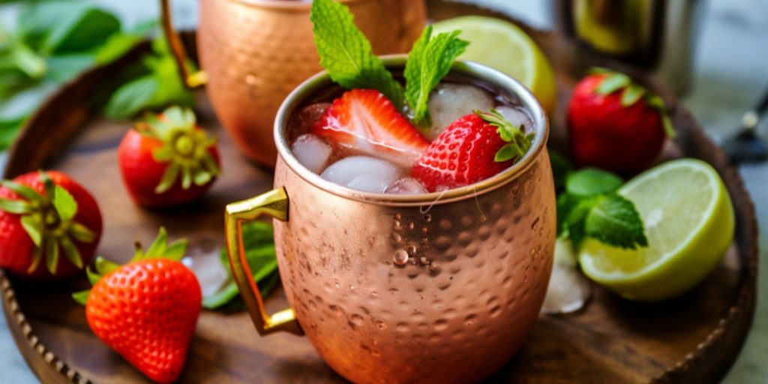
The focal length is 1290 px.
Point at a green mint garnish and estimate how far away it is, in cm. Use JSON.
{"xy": [428, 69], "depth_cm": 41.2}
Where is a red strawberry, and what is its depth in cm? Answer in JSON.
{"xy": [371, 126], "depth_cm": 41.2}
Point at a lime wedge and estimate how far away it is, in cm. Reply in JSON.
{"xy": [669, 232], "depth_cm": 45.5}
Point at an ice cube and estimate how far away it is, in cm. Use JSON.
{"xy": [362, 173], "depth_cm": 39.3}
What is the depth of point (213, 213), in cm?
51.4
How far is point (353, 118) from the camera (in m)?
0.414
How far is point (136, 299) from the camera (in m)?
0.428
